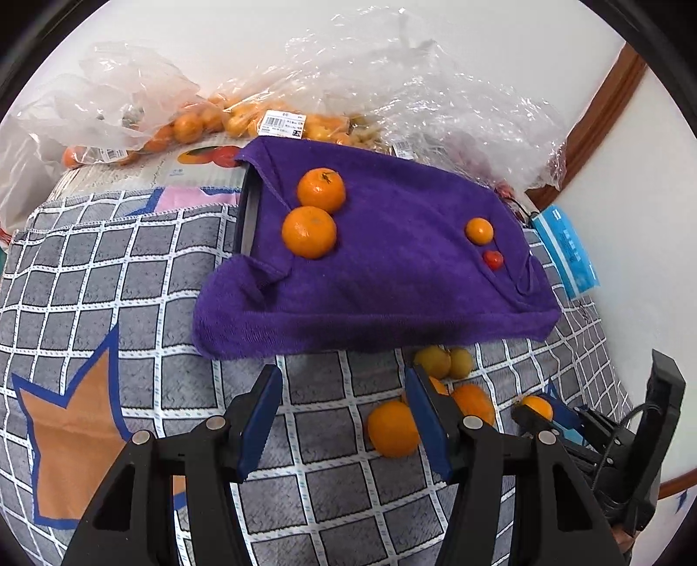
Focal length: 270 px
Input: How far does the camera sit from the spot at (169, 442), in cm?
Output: 6.4 centimetres
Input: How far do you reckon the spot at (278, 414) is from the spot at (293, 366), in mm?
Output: 32 millimetres
